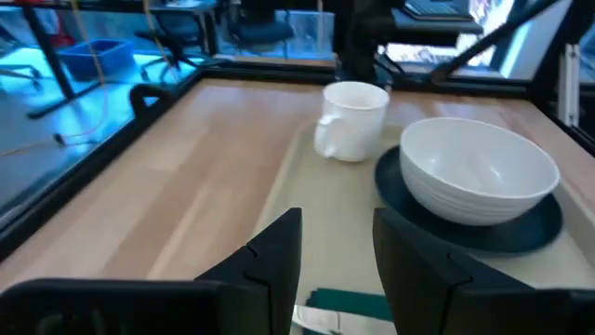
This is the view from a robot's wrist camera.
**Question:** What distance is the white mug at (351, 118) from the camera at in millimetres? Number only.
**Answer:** 380

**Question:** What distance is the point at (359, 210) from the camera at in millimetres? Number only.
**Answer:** 355

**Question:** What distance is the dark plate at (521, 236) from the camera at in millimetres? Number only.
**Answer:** 303

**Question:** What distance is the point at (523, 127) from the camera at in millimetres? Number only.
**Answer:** 540

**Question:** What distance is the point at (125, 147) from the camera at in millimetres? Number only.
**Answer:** 455

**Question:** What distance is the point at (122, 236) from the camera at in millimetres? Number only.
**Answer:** 317

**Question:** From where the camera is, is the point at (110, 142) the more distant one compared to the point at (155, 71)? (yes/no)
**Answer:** No

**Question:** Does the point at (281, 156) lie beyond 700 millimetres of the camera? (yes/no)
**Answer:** No

